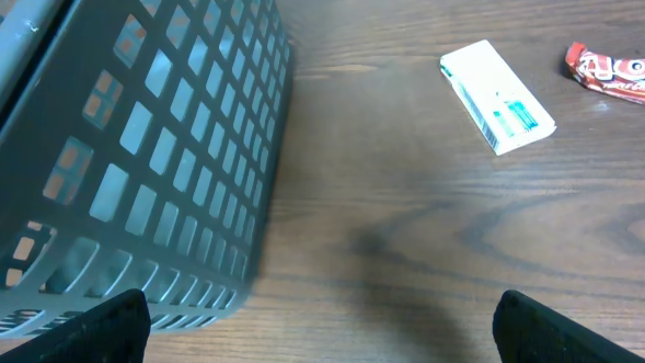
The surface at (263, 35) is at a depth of 0.32 m.
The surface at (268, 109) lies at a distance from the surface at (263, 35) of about 0.07 m.
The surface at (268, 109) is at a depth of 0.35 m.
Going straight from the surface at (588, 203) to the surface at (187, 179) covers 0.32 m.
